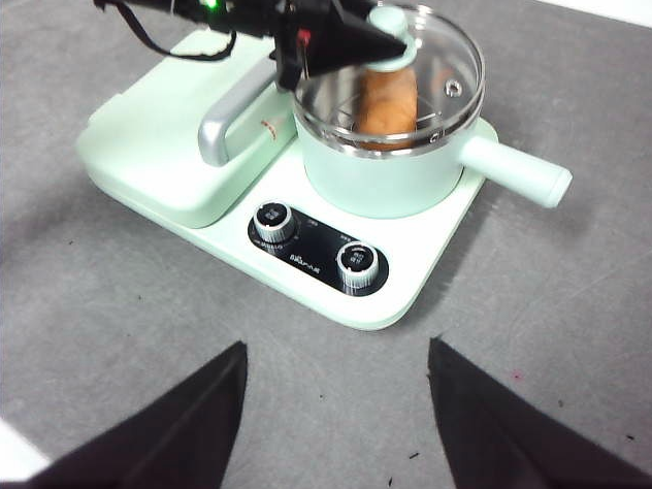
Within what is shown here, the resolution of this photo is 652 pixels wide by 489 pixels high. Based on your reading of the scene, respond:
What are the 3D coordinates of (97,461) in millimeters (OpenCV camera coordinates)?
(-35, 33, 72)

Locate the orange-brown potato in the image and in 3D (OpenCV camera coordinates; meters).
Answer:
[388,101], at (0.050, -0.114, 0.371)

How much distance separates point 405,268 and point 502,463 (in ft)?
1.019

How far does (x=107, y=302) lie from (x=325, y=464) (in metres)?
0.257

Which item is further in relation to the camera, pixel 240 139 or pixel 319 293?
pixel 240 139

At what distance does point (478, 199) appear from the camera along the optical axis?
1.594 feet

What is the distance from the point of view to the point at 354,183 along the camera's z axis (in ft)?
1.243

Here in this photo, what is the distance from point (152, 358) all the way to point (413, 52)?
340mm

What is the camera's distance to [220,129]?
400 mm

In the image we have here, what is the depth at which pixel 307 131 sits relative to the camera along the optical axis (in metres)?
0.367

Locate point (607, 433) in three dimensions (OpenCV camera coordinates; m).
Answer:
(0.217, 0.146, 0.356)

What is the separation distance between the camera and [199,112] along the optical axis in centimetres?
45.7

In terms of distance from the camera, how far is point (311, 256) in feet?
1.300

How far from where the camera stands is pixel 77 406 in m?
0.402

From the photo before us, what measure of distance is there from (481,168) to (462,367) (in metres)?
0.296

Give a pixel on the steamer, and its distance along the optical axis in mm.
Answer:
(379, 178), 366 mm

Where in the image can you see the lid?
(450, 61)

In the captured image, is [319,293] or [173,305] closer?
[319,293]

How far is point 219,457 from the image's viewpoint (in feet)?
0.337

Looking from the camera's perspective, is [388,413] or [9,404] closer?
[388,413]
